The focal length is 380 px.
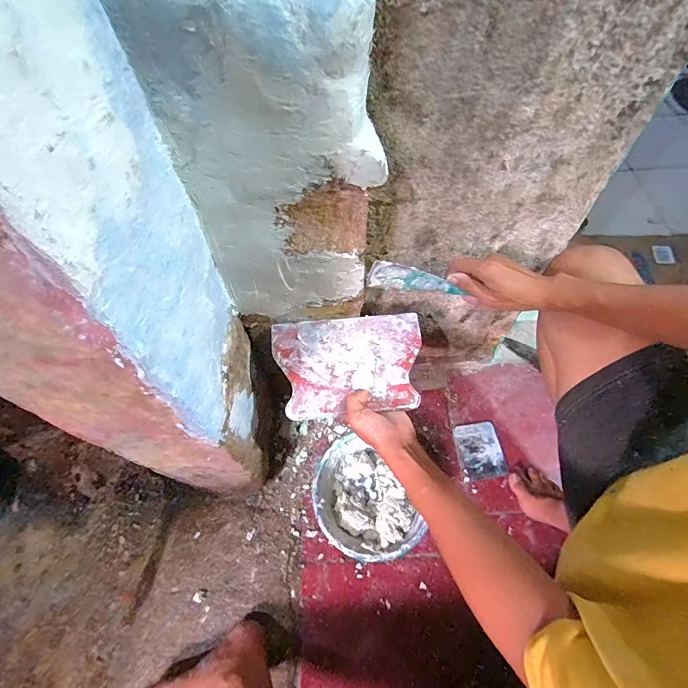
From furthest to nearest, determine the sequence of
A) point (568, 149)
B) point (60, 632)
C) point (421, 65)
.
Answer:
point (60, 632), point (568, 149), point (421, 65)

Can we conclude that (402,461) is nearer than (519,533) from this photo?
Yes

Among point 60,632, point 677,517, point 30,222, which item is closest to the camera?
point 30,222

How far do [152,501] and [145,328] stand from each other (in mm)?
597

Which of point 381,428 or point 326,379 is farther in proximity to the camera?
point 326,379

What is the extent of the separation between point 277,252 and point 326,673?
606 mm

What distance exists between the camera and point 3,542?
707 mm

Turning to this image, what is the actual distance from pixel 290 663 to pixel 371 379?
444 millimetres

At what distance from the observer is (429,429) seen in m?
0.742

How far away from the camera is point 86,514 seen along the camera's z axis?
72.6 cm

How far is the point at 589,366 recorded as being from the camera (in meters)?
0.482

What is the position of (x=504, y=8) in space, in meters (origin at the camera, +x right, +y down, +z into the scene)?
(0.123, -0.258, 0.291)

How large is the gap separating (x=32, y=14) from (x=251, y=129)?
0.155 m

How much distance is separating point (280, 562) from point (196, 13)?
69.3cm

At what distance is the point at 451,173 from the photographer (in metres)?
0.413

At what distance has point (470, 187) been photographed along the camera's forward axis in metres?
0.432

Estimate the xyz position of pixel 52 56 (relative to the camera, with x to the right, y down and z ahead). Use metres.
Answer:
(-0.137, -0.135, 0.178)

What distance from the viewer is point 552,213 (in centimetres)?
47.5

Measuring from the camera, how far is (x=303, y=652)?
57.1 cm

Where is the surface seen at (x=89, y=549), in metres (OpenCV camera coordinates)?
(-0.468, 0.376, 0.695)

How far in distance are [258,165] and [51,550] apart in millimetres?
799

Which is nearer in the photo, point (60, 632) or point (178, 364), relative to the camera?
point (178, 364)

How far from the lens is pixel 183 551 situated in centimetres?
65.9
